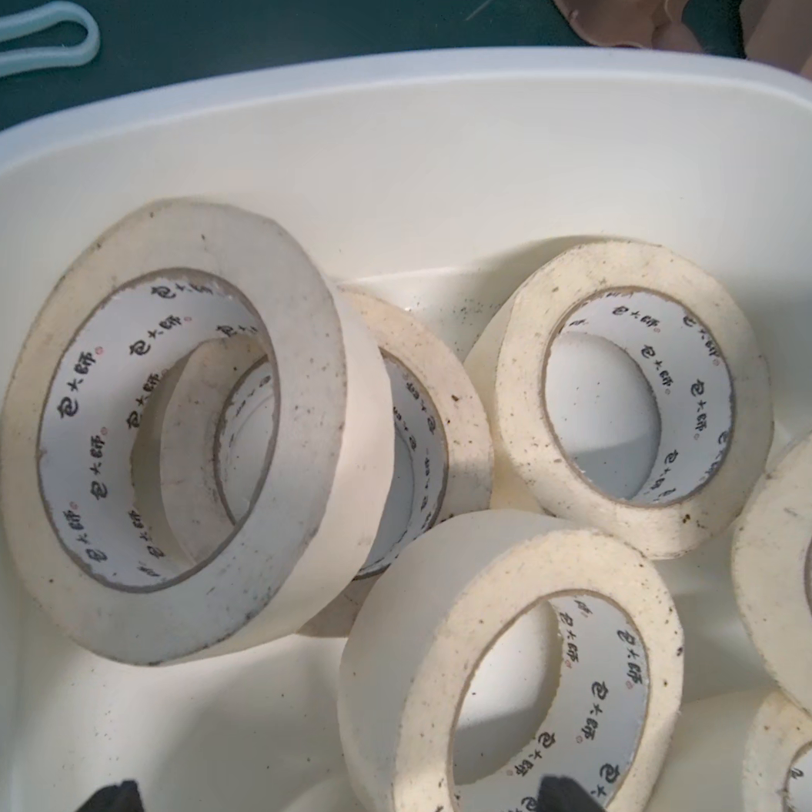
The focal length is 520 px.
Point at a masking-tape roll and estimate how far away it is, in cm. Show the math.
Position in the image: (195, 273)
Edges: (195, 202), (195, 656)
Size in the image = 656 − 202 = 454 px
Physical size ≈ 10.6 cm
Depth = focal length × physical size / size in the image = 520 × 10.6 / 454 = 12.1 cm
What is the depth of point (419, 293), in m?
0.213
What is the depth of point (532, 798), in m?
0.176
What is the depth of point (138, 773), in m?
0.182
